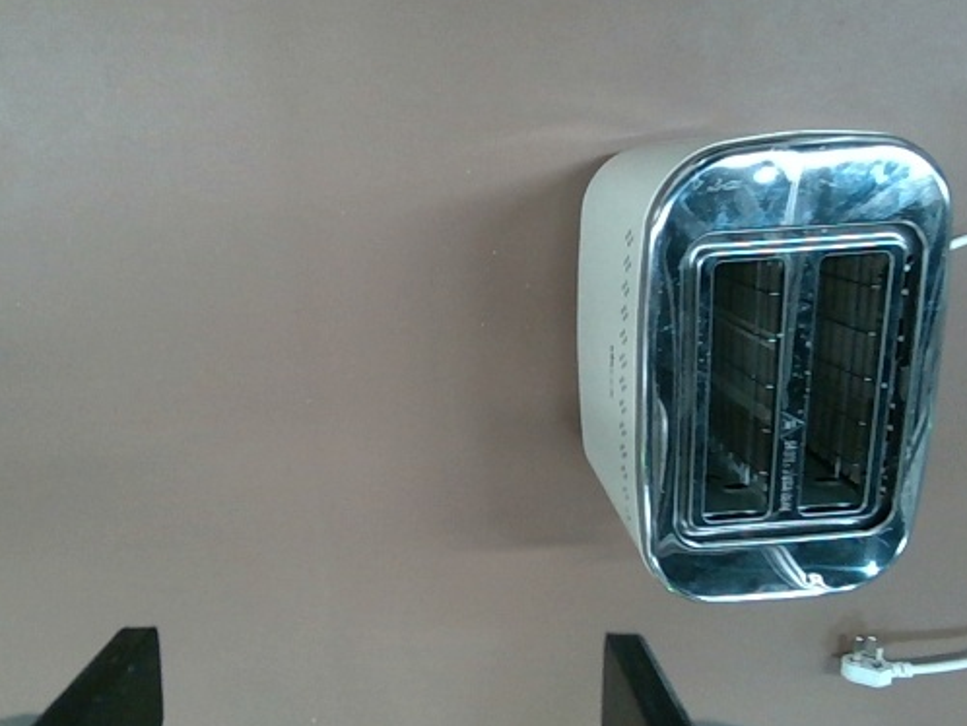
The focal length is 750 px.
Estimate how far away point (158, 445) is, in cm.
56.6
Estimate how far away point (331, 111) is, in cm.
50.4
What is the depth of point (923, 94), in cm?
51.2
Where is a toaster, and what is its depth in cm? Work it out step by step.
Location: (783, 395)
Edges: (764, 136), (764, 598)
Size in pixels = 598 − 136 = 462 px
Actual size ≈ 24.7 cm
Depth = focal length × actual size / size in pixels = 750 × 24.7 / 462 = 40.1 cm
